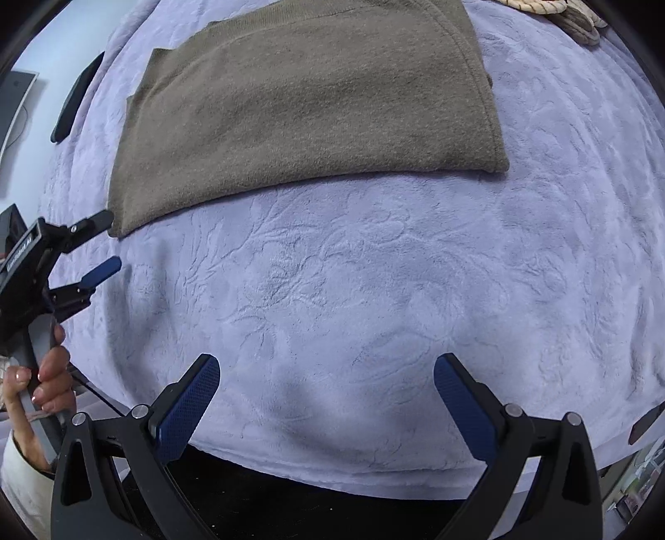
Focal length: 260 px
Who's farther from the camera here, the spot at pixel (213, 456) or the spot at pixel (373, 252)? spot at pixel (213, 456)
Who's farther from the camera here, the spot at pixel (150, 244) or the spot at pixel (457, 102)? spot at pixel (150, 244)
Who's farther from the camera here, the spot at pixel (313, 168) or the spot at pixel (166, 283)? spot at pixel (166, 283)
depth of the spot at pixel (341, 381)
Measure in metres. 0.163
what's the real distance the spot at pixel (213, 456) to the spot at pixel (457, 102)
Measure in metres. 0.447
